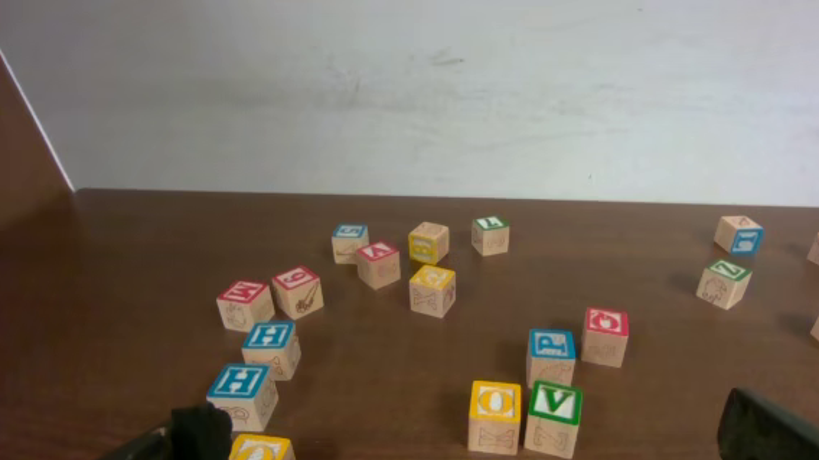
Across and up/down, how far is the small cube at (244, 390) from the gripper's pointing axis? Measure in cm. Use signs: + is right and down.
[-13.2, 12.5]
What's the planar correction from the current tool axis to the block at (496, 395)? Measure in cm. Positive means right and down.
[2.3, 12.7]
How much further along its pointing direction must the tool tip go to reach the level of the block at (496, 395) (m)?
0.149
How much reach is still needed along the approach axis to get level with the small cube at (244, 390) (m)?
0.150
